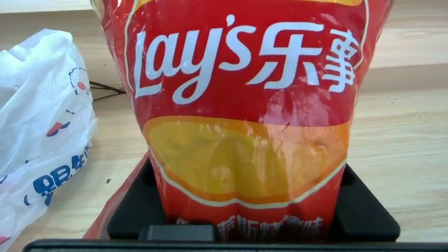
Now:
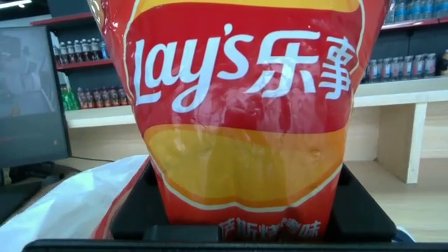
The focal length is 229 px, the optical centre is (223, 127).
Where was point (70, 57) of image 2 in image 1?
out of view
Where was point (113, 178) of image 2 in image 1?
out of view
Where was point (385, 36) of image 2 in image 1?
out of view
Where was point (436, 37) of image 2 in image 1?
out of view
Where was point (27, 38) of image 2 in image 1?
out of view
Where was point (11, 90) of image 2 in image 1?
out of view
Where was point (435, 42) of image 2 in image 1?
out of view
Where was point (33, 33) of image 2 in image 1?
out of view
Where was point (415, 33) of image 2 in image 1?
out of view
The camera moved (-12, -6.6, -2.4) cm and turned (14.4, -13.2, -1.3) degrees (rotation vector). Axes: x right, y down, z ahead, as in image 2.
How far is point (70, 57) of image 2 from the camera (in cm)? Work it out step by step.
Match in image 1: out of view, so can't triangulate
Depth by eye ~ 172.4 cm
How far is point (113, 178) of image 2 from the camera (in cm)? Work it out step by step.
Match in image 1: out of view, so can't triangulate
Depth by eye ~ 30.8 cm
